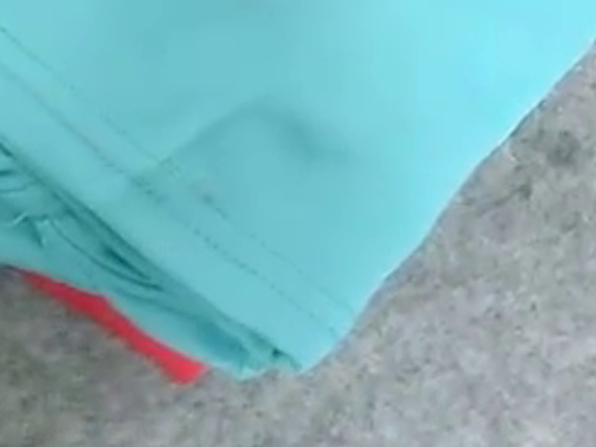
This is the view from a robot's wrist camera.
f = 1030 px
I need the depth offset of point (39, 304) relative to point (113, 142), please.
A. 10 cm
B. 25 cm
C. 6 cm
D. 16 cm
C
The teal shirt at (277, 46) to point (327, 215), how far?
A. 6 cm
B. 4 cm
B
Say how far point (186, 80) is from point (3, 58). I need it in cm. No need to be exact.
4 cm
What distance is there between point (39, 304) and point (181, 432)?
A. 3 cm
B. 2 cm
C. 5 cm
C
Give me the range from the camera to the teal shirt at (277, 46).
A. 14 cm
B. 23 cm
C. 5 cm
D. 9 cm
B
What depth does the camera see point (186, 80) at?
A. 48 cm
B. 11 cm
C. 102 cm
D. 23 cm
D
